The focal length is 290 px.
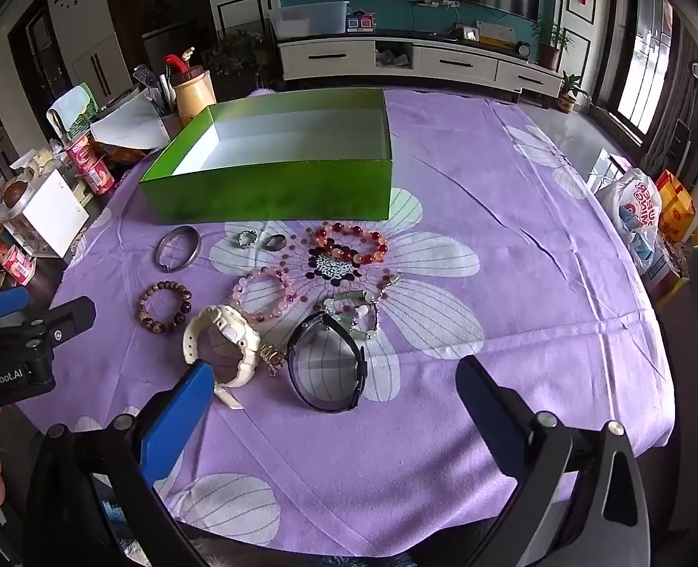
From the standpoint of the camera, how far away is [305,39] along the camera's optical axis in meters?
1.293

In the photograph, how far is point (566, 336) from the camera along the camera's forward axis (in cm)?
21.0

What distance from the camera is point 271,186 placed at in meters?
0.259

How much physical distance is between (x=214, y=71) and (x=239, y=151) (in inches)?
71.61

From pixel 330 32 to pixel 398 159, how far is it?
167.5 cm

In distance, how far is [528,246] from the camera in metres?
0.270

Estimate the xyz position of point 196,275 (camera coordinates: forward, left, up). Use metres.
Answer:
(0.265, 0.155, 0.008)

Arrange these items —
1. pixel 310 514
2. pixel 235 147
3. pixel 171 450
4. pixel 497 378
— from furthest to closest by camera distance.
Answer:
pixel 235 147
pixel 497 378
pixel 310 514
pixel 171 450

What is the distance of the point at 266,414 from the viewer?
19.2 centimetres

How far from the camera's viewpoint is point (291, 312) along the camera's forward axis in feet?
0.789

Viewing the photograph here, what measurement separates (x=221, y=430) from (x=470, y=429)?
18.5 cm

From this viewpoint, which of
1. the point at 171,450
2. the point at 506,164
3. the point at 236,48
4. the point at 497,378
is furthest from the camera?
the point at 236,48

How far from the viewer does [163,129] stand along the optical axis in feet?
1.287

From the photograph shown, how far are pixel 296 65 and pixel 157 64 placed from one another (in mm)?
1896

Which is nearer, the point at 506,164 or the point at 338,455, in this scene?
the point at 338,455

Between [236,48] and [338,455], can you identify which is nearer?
[338,455]

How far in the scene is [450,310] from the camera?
0.235 m

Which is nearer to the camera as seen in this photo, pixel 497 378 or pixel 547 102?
pixel 497 378

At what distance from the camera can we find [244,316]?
0.235 metres

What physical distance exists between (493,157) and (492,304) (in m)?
0.260

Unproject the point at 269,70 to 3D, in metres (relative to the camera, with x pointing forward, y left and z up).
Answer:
(1.530, 0.531, 1.460)

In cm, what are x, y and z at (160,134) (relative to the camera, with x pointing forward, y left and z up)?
(38.6, 33.8, 26.8)

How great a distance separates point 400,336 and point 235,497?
180 millimetres
